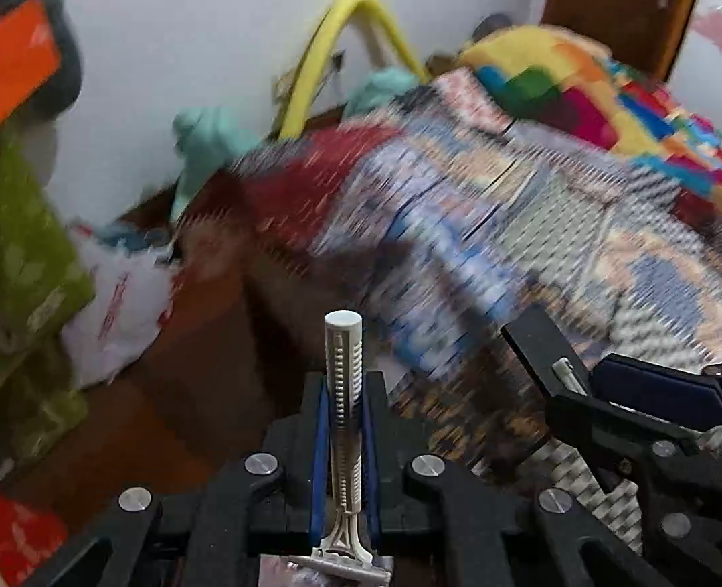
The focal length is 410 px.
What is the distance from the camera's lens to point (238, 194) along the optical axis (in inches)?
17.29

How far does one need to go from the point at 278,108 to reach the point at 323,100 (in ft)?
0.677

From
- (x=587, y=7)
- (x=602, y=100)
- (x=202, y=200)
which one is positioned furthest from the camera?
(x=587, y=7)

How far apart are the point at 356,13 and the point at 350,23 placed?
0.041m

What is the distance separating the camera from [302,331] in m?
0.492

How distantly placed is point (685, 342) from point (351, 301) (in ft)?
1.265

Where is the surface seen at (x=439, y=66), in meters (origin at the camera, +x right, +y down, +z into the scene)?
(0.360, -1.018, 1.628)

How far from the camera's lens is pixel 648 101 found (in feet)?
2.562

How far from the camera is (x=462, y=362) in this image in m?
0.374

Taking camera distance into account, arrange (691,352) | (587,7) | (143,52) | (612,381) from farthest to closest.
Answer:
(587,7), (143,52), (691,352), (612,381)

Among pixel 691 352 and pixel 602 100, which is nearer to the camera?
pixel 691 352

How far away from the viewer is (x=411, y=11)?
1355mm

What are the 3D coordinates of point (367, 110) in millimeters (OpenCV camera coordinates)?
(15, -383, 804)

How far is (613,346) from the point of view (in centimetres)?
34.9

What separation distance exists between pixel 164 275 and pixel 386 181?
60.1 centimetres

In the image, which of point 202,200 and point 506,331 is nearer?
point 506,331

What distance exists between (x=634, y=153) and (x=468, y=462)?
651mm

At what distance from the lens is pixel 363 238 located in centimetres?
37.9

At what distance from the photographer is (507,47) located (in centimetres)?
74.6

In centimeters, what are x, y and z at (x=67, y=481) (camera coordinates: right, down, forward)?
(-56.7, 37.3, 58.8)

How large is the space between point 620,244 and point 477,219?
23.0 cm

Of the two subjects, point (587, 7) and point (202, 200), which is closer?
point (202, 200)

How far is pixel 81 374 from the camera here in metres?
0.689
